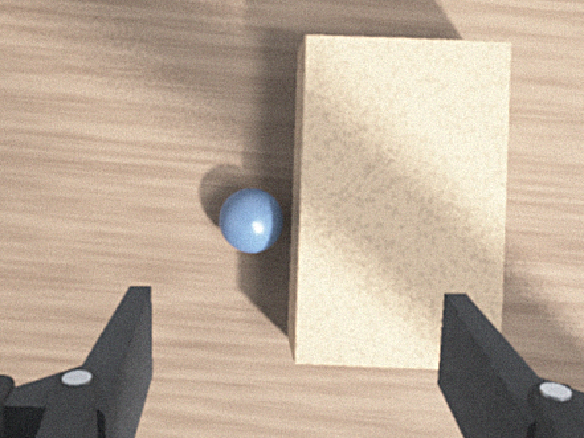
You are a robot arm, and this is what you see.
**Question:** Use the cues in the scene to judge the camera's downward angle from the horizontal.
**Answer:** 85°

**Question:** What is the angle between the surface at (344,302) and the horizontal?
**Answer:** 0°

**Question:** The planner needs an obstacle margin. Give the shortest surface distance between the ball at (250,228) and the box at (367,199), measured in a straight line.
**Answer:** 0.7 centimeters

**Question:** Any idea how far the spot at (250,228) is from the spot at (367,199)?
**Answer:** 7.1 centimeters

